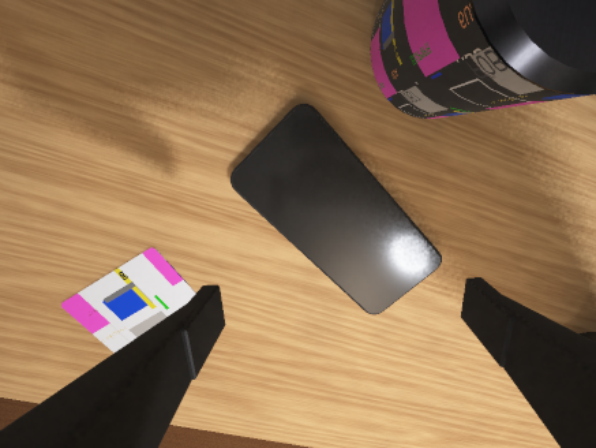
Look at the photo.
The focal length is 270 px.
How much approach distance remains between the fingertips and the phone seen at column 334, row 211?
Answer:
The phone seen at column 334, row 211: 7.9 centimetres.
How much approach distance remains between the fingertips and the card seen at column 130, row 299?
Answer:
The card seen at column 130, row 299: 8.6 centimetres.
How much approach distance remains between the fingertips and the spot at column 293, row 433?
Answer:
The spot at column 293, row 433: 9.4 centimetres.
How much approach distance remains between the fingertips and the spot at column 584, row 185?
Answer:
The spot at column 584, row 185: 9.0 centimetres.
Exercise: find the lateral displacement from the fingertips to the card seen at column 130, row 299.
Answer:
Something like 14.9 centimetres left.
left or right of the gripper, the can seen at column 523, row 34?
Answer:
Right, as far as I can tell.
